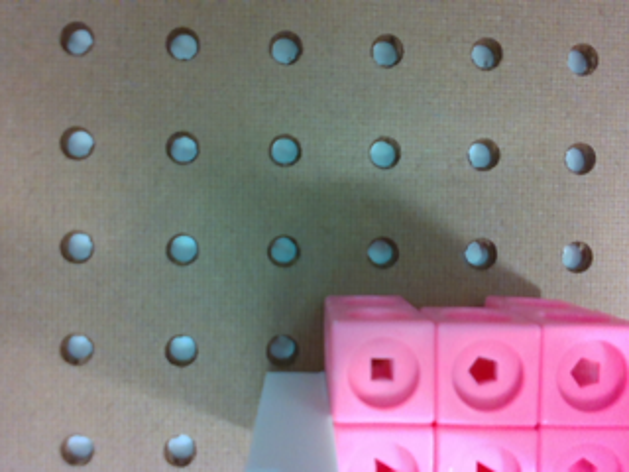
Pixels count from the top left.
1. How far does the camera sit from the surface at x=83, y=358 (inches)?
6.0 in
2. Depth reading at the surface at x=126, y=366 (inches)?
6.0 in
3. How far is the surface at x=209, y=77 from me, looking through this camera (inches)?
5.9 in
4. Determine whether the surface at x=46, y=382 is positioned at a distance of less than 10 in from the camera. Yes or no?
yes
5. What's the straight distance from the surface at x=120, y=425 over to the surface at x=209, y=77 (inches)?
3.5 in
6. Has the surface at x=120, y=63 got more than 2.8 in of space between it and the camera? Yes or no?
yes
